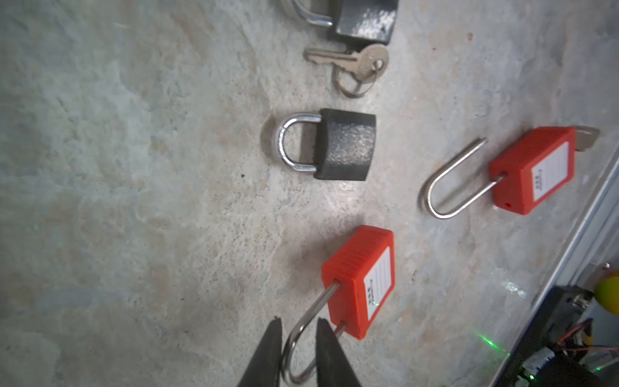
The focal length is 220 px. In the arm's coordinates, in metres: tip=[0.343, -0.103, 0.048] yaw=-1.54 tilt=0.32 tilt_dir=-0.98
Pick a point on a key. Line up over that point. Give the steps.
Key: pixel (366, 63)
Going straight down, the gripper lands at: (296, 330)
Error right in the image ~ 0.044 m
Error up in the image ~ 0.108 m
Image right, in the arm's axes = (cos(yaw), sin(yaw)) = (cos(-1.54), sin(-1.54)) = (0.031, -1.000)
Image up, in the arm's axes = (-sin(yaw), cos(yaw)) = (1.000, 0.031)
Move = error right * image right + error up * image up = 0.044 * (0.031, -1.000) + 0.108 * (1.000, 0.031) = (0.109, -0.041) m
Goal = tip + move = (0.343, -0.103) + (0.109, -0.041) = (0.452, -0.144) m
Distance to move = sqrt(0.109**2 + (-0.041)**2) = 0.116 m
Lined up before moving (within 0.02 m)? 0.116 >= 0.02, so no
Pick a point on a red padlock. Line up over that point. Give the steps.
Red padlock: pixel (359, 270)
Going straight down, the gripper lands at: (296, 330)
Error right in the image ~ 0.034 m
Error up in the image ~ 0.018 m
Image right, in the arm's axes = (cos(yaw), sin(yaw)) = (cos(-1.54), sin(-1.54)) = (0.031, -1.000)
Image up, in the arm's axes = (-sin(yaw), cos(yaw)) = (1.000, 0.031)
Move = error right * image right + error up * image up = 0.034 * (0.031, -1.000) + 0.018 * (1.000, 0.031) = (0.019, -0.033) m
Goal = tip + move = (0.343, -0.103) + (0.019, -0.033) = (0.362, -0.136) m
Distance to move = sqrt(0.019**2 + (-0.033)**2) = 0.038 m
Lined up before moving (within 0.02 m)? 0.038 >= 0.02, so no
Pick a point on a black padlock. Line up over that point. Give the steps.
Black padlock: pixel (347, 129)
Going straight down, the gripper lands at: (296, 330)
Error right in the image ~ 0.032 m
Error up in the image ~ 0.078 m
Image right, in the arm's axes = (cos(yaw), sin(yaw)) = (cos(-1.54), sin(-1.54)) = (0.031, -1.000)
Image up, in the arm's axes = (-sin(yaw), cos(yaw)) = (1.000, 0.031)
Move = error right * image right + error up * image up = 0.032 * (0.031, -1.000) + 0.078 * (1.000, 0.031) = (0.079, -0.030) m
Goal = tip + move = (0.343, -0.103) + (0.079, -0.030) = (0.422, -0.133) m
Distance to move = sqrt(0.079**2 + (-0.030)**2) = 0.085 m
Lined up before moving (within 0.02 m)? 0.085 >= 0.02, so no
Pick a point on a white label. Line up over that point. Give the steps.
White label: pixel (549, 172)
Going straight down, the gripper lands at: (296, 330)
Error right in the image ~ 0.182 m
Error up in the image ~ 0.053 m
Image right, in the arm's axes = (cos(yaw), sin(yaw)) = (cos(-1.54), sin(-1.54)) = (0.031, -1.000)
Image up, in the arm's axes = (-sin(yaw), cos(yaw)) = (1.000, 0.031)
Move = error right * image right + error up * image up = 0.182 * (0.031, -1.000) + 0.053 * (1.000, 0.031) = (0.059, -0.180) m
Goal = tip + move = (0.343, -0.103) + (0.059, -0.180) = (0.402, -0.283) m
Distance to move = sqrt(0.059**2 + (-0.180)**2) = 0.189 m
Lined up before moving (within 0.02 m)? 0.189 >= 0.02, so no
